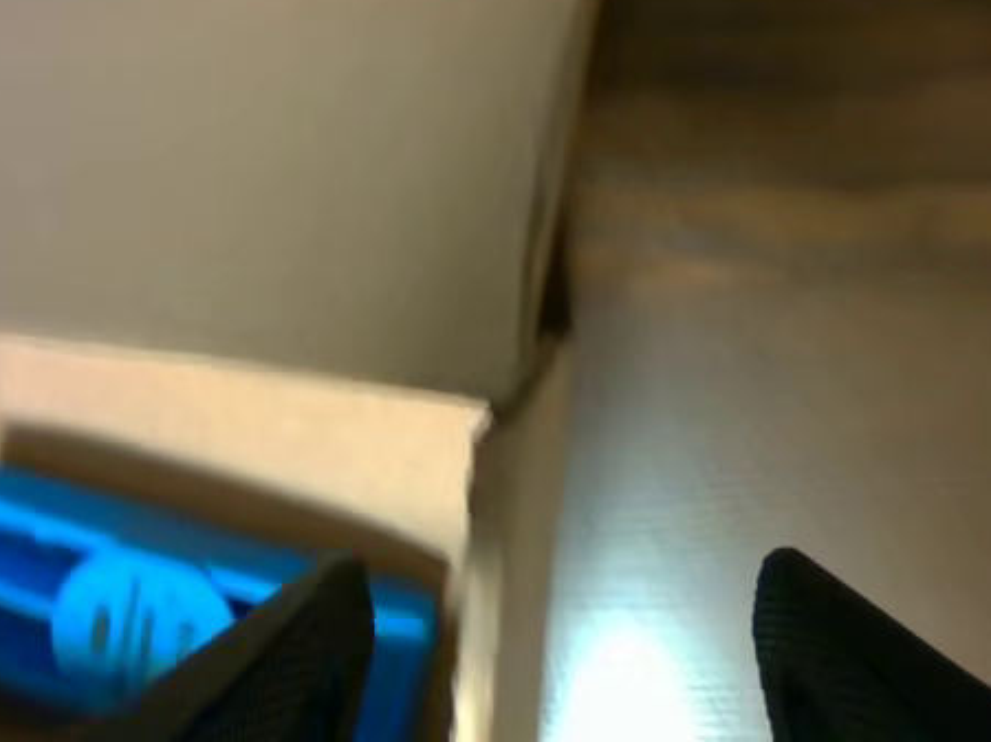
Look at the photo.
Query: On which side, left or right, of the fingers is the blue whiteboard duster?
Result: left
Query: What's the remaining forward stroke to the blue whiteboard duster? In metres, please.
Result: 0.075
